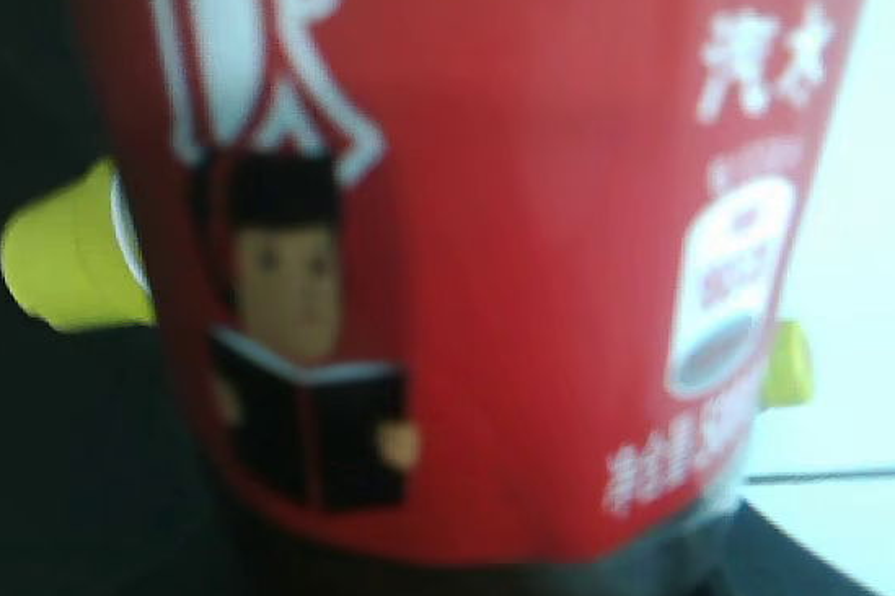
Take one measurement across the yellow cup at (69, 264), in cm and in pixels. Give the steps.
Physical size ≈ 4.3 cm
Edge pixels: (50, 195), (88, 328)
Apparent size = √((88 − 50)² + (328 − 195)²) = 138 px
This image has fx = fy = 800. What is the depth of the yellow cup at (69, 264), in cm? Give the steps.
Depth = focal length × physical size ÷ apparent size = 800 × 4.3 ÷ 138 = 24.9 cm
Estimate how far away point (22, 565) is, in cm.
24.3
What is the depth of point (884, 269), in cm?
37.0
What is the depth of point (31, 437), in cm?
25.1
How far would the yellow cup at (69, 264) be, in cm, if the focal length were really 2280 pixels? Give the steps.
Depth = focal length × physical size ÷ apparent size = 2280 × 4.3 ÷ 138 = 71.0 cm
